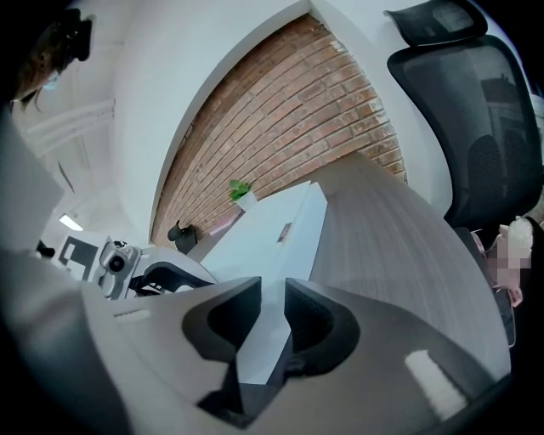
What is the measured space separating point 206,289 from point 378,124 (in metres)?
0.719

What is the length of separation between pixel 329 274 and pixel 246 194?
529mm

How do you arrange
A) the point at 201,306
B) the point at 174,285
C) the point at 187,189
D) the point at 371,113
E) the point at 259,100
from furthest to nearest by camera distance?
the point at 187,189
the point at 259,100
the point at 371,113
the point at 174,285
the point at 201,306

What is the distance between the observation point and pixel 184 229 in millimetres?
1321

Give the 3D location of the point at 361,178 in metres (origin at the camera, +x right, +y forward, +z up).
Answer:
(0.217, 0.280, 0.091)

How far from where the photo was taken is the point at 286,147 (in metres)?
0.588

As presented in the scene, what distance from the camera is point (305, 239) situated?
0.172 m

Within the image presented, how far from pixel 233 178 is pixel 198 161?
32.1cm

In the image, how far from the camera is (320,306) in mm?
60

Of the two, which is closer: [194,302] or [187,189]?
[194,302]

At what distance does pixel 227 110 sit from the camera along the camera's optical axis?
0.559 metres

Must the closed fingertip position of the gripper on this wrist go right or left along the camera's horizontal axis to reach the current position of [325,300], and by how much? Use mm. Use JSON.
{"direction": "right", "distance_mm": 36}

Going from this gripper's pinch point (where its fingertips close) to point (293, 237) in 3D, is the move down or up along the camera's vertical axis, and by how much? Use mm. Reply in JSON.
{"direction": "up", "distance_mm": 26}

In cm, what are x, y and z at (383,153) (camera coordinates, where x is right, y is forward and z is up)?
(48.7, 43.9, 27.7)

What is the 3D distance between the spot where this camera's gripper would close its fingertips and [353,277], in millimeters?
97

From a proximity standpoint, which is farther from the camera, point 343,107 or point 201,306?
point 343,107

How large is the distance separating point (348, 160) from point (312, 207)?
380 millimetres

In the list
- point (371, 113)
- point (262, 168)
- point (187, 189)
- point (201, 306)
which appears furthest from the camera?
point (187, 189)

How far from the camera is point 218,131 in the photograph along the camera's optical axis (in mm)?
640

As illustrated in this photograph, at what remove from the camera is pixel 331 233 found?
204 mm

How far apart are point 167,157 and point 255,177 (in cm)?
71.1

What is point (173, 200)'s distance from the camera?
123.0cm

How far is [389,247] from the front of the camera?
0.390 ft

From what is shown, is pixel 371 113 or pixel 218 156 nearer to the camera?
pixel 371 113

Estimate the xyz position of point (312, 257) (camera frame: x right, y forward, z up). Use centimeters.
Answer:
(5.3, 17.4, -6.1)

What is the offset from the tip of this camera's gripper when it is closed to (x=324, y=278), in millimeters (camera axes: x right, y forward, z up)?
(68, 38, -25)

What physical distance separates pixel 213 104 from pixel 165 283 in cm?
86.0
